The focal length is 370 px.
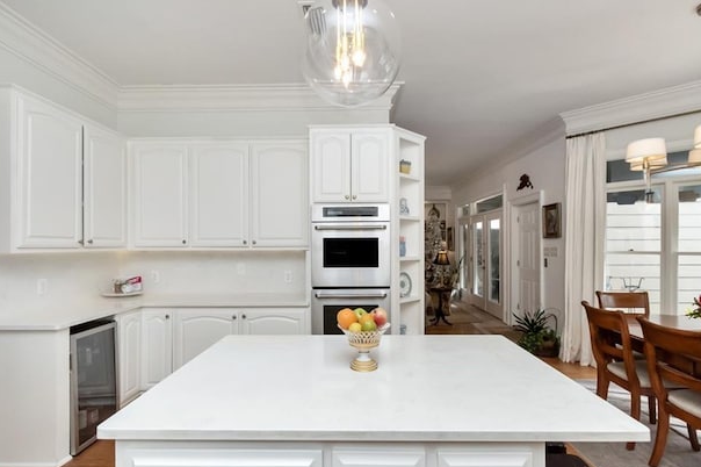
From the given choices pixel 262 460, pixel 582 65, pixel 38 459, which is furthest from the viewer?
pixel 582 65

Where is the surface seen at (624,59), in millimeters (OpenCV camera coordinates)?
(2193, -1385, 2955)

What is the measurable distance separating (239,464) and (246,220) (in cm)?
248

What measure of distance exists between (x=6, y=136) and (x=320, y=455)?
2.55 meters

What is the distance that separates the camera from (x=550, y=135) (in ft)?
15.3

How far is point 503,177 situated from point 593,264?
2562mm

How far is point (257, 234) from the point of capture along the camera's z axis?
3296mm

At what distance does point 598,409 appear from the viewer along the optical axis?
3.63 ft

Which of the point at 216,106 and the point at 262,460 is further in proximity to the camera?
the point at 216,106

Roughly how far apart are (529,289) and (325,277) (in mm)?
3622

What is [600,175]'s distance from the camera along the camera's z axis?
3.94m

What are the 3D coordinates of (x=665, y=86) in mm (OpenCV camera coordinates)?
(2940, -1369, 3449)

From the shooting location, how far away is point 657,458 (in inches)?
84.0

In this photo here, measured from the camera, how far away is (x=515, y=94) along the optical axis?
3.62 meters

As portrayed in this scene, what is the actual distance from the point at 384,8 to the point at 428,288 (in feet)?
18.4

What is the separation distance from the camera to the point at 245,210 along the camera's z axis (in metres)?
3.30

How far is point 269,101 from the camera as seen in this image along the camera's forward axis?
139 inches

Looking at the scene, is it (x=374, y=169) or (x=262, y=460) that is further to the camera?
(x=374, y=169)

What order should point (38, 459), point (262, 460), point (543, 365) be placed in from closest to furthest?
point (262, 460), point (543, 365), point (38, 459)

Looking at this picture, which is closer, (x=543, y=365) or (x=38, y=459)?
(x=543, y=365)

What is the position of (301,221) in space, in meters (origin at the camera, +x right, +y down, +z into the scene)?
(-0.44, -0.11, 3.30)

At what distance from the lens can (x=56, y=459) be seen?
2.18 metres

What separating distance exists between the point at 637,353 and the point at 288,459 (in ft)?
9.80
